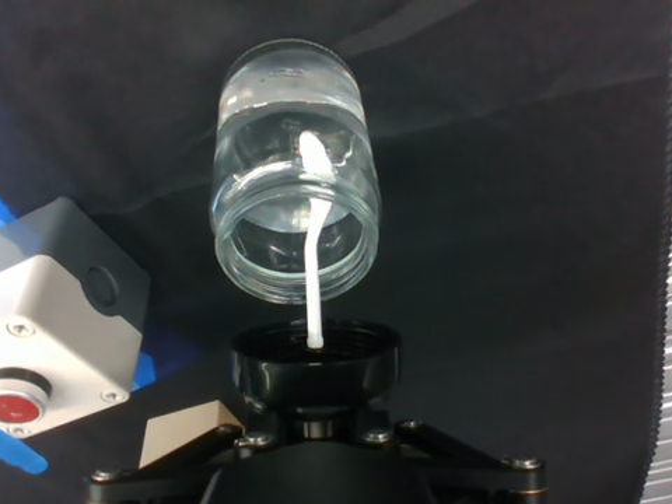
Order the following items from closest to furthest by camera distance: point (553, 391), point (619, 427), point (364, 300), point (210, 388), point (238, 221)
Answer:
point (238, 221), point (364, 300), point (210, 388), point (553, 391), point (619, 427)

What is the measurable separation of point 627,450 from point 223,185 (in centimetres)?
48.9

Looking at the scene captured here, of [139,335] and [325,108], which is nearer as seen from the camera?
[325,108]

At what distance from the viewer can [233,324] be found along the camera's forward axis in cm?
40.4

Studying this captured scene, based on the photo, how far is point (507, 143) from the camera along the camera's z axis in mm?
324

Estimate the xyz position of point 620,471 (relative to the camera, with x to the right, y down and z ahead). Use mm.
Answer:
(262, 201, 589)

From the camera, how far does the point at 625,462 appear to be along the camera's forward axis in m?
0.576

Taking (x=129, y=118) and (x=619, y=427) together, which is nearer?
(x=129, y=118)

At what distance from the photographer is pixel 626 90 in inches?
12.09

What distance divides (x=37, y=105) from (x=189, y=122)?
0.068 m

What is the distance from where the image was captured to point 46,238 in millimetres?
301

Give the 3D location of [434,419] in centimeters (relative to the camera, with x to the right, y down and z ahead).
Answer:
(7.8, 13.2, 50.3)

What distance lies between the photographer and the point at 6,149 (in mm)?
302

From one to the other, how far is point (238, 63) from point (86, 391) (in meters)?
0.170

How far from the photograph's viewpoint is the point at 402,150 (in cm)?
32.1

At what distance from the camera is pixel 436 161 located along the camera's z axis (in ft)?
1.076

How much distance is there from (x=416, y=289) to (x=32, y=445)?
0.322 meters

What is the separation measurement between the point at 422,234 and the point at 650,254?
14.5cm

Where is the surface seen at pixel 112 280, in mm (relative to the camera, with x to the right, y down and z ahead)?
(-117, 15, 331)

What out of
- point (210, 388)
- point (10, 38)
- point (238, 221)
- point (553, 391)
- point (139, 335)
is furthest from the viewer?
point (553, 391)

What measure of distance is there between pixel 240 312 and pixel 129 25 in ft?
0.622

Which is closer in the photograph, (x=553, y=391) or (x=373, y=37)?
(x=373, y=37)

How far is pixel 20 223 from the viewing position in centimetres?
32.6
